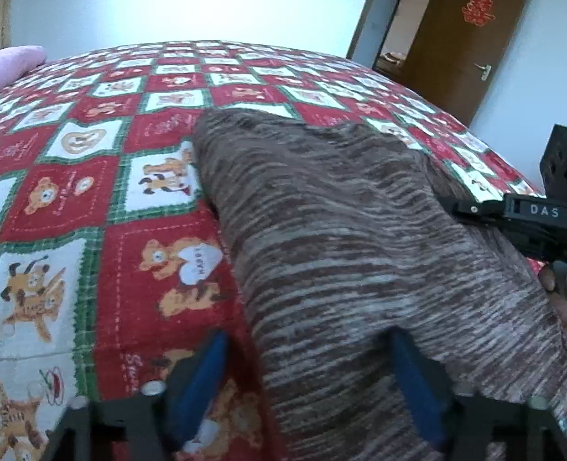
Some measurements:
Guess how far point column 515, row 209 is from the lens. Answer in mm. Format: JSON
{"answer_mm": 134}
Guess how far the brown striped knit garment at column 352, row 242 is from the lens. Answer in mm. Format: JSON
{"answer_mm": 122}
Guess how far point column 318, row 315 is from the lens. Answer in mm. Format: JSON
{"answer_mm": 100}
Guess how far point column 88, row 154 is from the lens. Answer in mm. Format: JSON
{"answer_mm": 203}
